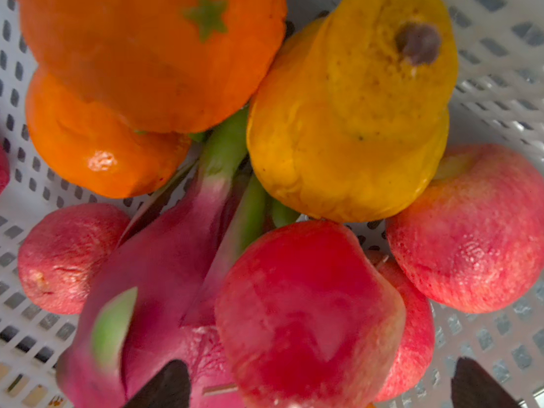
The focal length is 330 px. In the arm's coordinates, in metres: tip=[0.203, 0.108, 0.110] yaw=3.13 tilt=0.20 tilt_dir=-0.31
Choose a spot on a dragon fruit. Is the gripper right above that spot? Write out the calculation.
Dragon fruit: at (160, 302)
Where the gripper would land: (316, 377)
Offset right in the image ≈ -0.062 m
Offset up in the image ≈ -0.002 m
Image right, in the arm's axes = (cos(yaw), sin(yaw)) = (cos(3.13), sin(3.13)) = (-1.000, 0.012)
Image up, in the arm's axes = (-sin(yaw), cos(yaw)) = (-0.012, -1.000)
Move = offset right × image right + offset up × image up = -0.062 × (-1.000, 0.012) + (-0.002) × (-0.012, -1.000) = (0.062, 0.001) m
New position = tip + move = (0.203, 0.108) + (0.062, 0.001) = (0.265, 0.109) m
Distance to move = √(0.062² + 0.001²) = 0.062 m
Lined up (within 0.02 m)? 0.062 ≥ 0.02, so no
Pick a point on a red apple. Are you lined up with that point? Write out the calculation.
Red apple: at (304, 323)
Where the gripper would land: (316, 377)
Offset right in the image ≈ -0.003 m
Offset up in the image ≈ 0.019 m
Image right, in the arm's axes = (cos(yaw), sin(yaw)) = (cos(3.13), sin(3.13)) = (-1.000, 0.012)
Image up, in the arm's axes = (-sin(yaw), cos(yaw)) = (-0.012, -1.000)
Move = offset right × image right + offset up × image up = -0.003 × (-1.000, 0.012) + 0.019 × (-0.012, -1.000) = (0.003, -0.019) m
New position = tip + move = (0.203, 0.108) + (0.003, -0.019) = (0.206, 0.089) m
Distance to move = √(0.003² + (-0.019)²) = 0.019 m
Lined up (within 0.02 m)? 0.019 < 0.02, so yes
